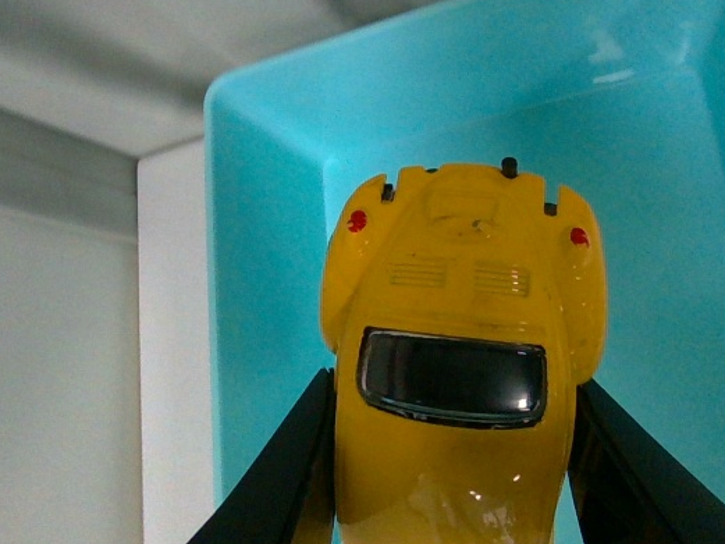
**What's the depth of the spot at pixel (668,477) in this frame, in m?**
0.067

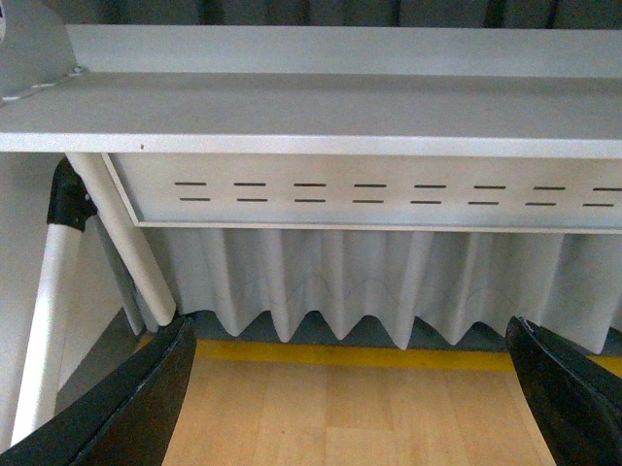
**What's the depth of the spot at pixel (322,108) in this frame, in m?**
0.425

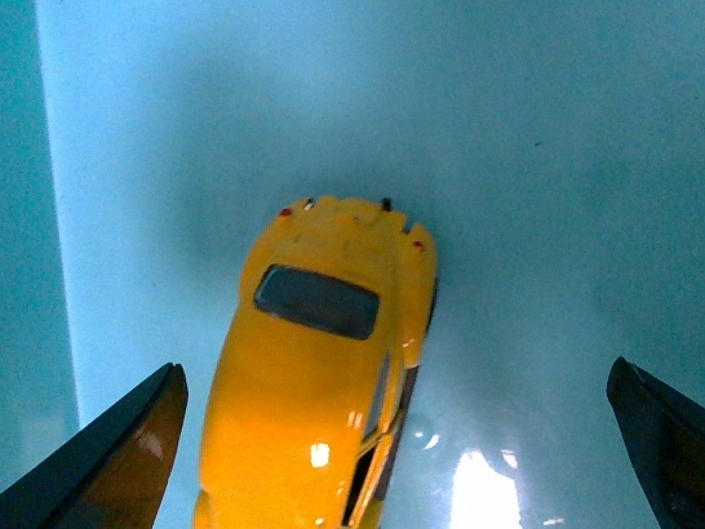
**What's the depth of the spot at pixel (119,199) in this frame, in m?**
0.164

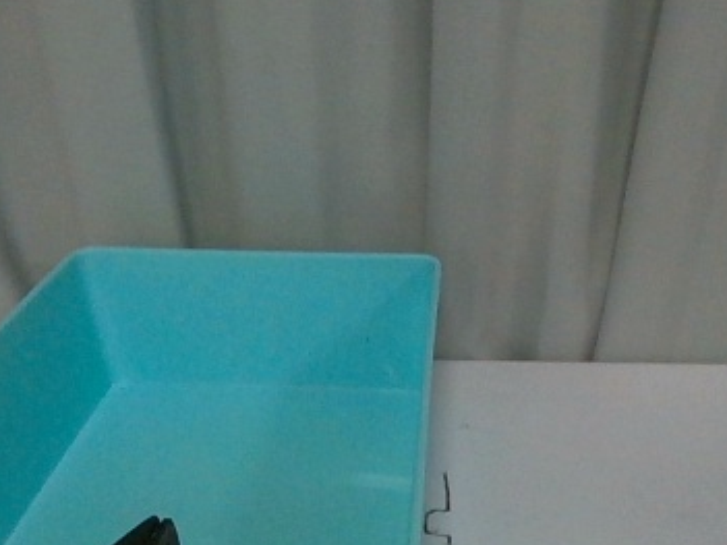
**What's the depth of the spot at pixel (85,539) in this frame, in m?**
0.456

